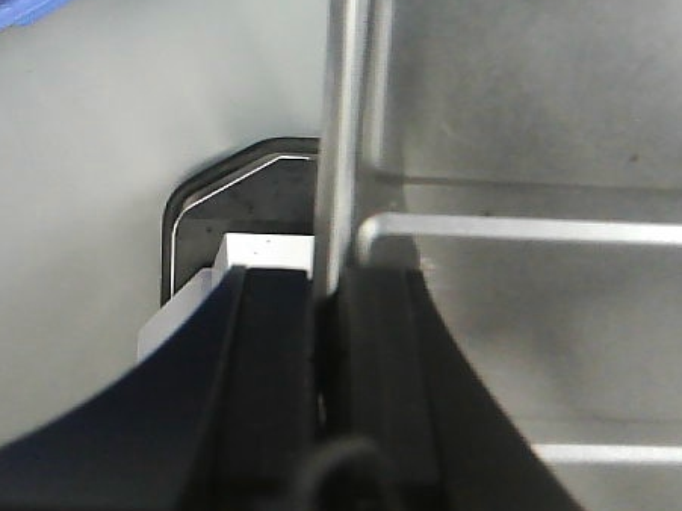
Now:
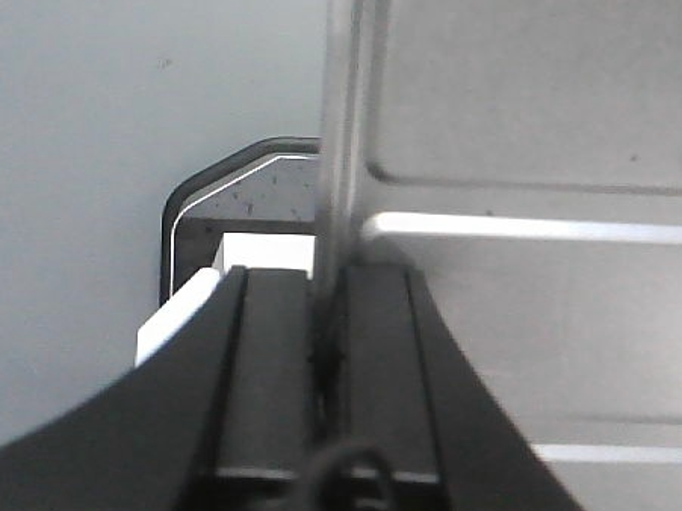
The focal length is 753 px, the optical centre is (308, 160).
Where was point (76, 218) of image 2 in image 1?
[77, 218]
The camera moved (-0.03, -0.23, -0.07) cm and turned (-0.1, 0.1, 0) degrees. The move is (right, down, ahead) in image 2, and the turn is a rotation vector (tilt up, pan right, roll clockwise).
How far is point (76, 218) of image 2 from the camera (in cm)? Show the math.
In image 1: (77, 218)
Lens distortion: small
Corrected for the turn = (77, 218) rotated by (0.1, -0.1, 0) degrees = (76, 217)
Parallax in y = 217 - 218 = -1 px, too small to triangulate
Estimated depth ~ 95.4 cm
